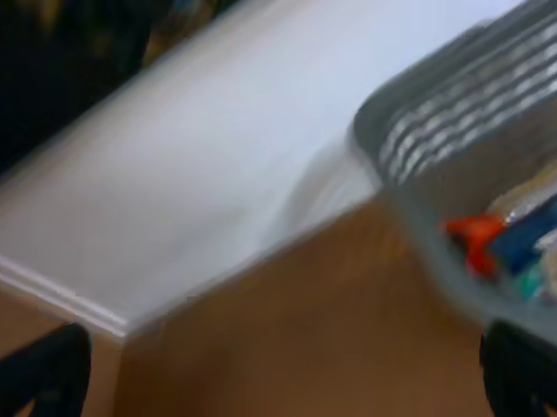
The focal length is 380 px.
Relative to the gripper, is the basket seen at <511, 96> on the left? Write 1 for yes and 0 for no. 0
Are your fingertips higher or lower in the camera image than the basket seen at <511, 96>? lower
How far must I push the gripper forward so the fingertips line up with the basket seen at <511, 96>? 14.6 inches
